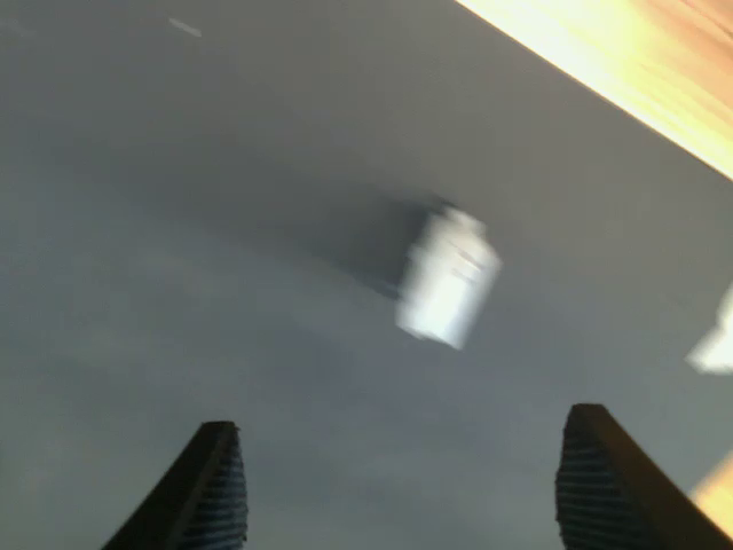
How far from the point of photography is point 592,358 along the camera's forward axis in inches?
7.59

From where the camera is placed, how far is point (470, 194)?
175 millimetres

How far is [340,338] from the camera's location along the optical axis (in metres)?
0.190

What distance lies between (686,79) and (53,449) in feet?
0.640

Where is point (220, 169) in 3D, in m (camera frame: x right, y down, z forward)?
(-0.036, -0.026, 0.172)

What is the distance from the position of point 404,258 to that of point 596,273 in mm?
50

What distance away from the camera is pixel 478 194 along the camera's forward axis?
0.573ft

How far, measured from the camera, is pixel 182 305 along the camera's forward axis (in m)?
0.185

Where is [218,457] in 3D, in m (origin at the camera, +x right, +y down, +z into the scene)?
(-0.031, 0.038, 0.146)

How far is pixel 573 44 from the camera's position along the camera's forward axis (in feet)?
0.531

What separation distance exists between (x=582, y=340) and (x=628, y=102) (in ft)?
0.209

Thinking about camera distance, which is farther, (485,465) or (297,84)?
(485,465)

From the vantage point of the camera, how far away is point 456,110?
0.167 m

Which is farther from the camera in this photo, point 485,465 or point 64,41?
point 485,465

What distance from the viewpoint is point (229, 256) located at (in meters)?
0.180

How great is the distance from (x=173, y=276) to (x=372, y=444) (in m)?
0.074

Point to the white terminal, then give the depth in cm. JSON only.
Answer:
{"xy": [448, 291], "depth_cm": 16.0}
